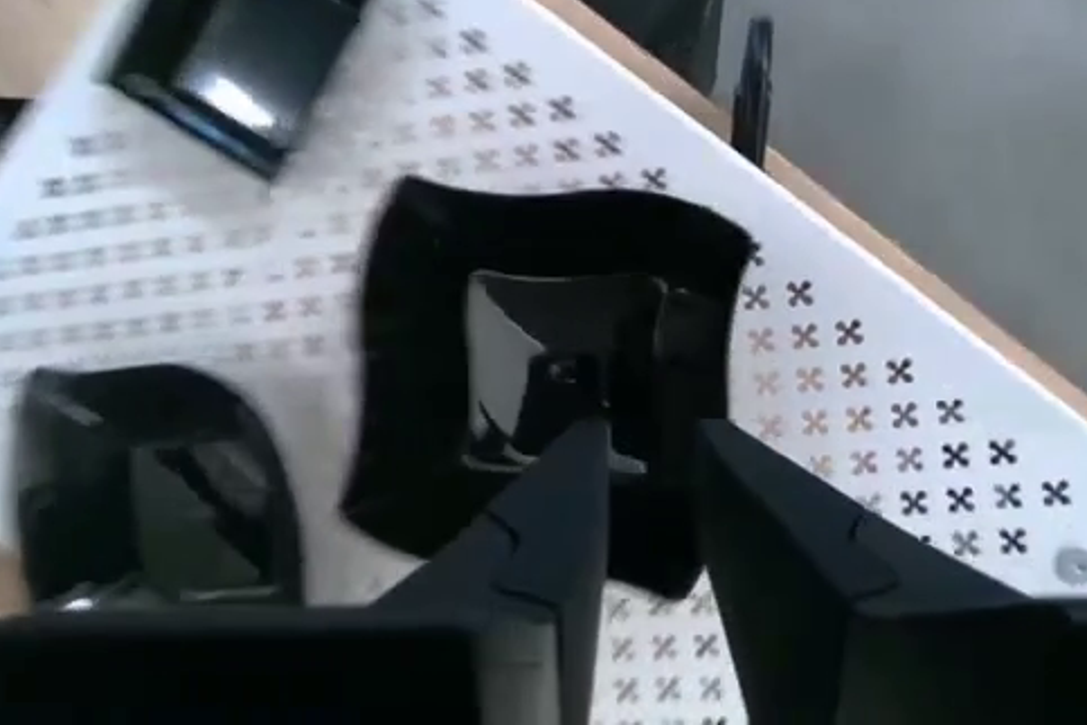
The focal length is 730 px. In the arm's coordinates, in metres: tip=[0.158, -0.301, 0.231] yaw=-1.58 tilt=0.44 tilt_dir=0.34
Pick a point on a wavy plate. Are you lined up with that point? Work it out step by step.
Wavy plate: at (532, 379)
Spot straight below the gripper: (676, 418)
Gap right in the picture ≈ -0.032 m
Gap up in the picture ≈ 0.008 m
Picture right, in the arm's axes = (cos(yaw), sin(yaw)) = (cos(-1.58), sin(-1.58)) = (-0.009, -1.000)
Picture up, in the arm's axes = (-sin(yaw), cos(yaw)) = (1.000, -0.009)
Move = gap right · picture right + gap up · picture up = -0.032 · (-0.009, -1.000) + 0.008 · (1.000, -0.009) = (0.008, 0.032) m
Target = tip + move = (0.158, -0.301) + (0.008, 0.032) = (0.166, -0.269) m
Length of the move = √(0.008² + 0.032²) = 0.033 m
Lined up (within 0.02 m)? 0.033 ≥ 0.02, so no
